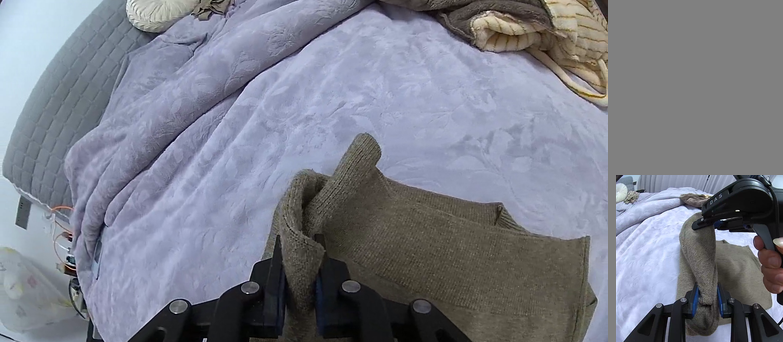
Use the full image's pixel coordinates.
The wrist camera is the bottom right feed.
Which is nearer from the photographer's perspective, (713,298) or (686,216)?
(713,298)

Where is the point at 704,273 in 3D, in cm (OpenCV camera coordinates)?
(0.7, 2.1, 11.0)

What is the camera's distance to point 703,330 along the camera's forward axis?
0.082 metres

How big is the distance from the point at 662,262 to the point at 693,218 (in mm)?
163

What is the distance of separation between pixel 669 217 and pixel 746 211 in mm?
428

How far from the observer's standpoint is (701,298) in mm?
92

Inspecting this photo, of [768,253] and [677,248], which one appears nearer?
[768,253]

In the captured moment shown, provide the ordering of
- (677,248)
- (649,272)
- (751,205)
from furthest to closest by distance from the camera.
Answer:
(677,248)
(649,272)
(751,205)

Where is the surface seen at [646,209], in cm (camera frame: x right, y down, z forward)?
(-31.8, -29.0, 34.7)

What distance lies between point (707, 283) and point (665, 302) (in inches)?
5.58

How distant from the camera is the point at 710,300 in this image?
0.094m

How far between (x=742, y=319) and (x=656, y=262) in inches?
10.07

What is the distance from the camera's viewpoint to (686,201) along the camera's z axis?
46.4cm

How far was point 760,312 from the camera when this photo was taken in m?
0.044

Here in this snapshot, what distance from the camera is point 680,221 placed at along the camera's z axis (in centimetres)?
38.9

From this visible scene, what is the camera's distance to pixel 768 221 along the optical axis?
0.056 m

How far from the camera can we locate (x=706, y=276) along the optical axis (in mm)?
109

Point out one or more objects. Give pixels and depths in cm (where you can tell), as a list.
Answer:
- olive-brown knit sweater (736, 268)
- lilac bedspread (641, 255): 23.5 cm
